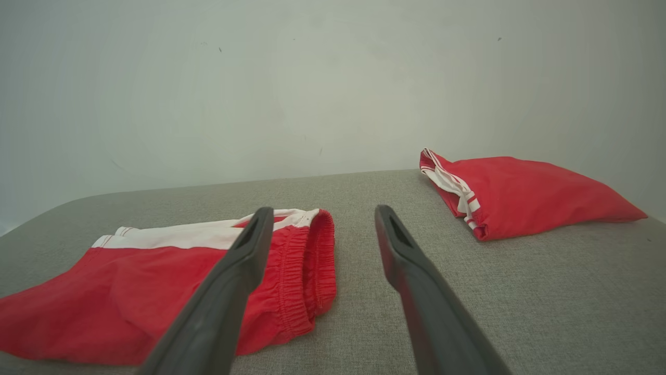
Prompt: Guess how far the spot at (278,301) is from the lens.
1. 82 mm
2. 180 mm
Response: 2

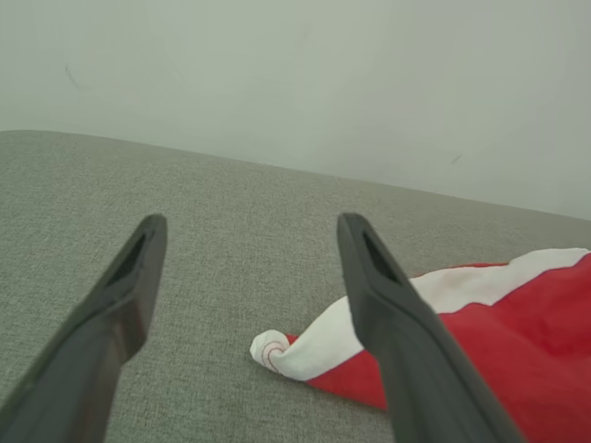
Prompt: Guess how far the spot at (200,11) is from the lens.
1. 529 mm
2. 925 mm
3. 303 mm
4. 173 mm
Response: 1

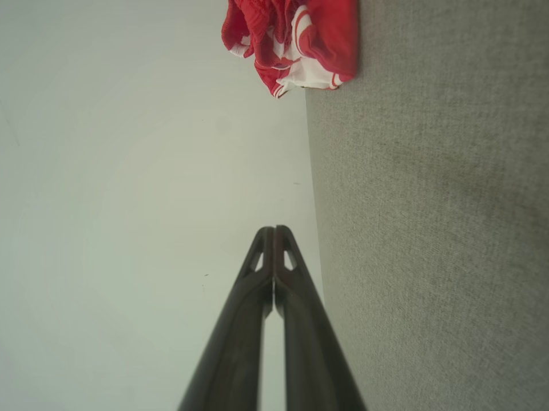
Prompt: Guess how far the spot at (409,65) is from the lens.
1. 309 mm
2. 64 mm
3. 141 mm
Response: 3

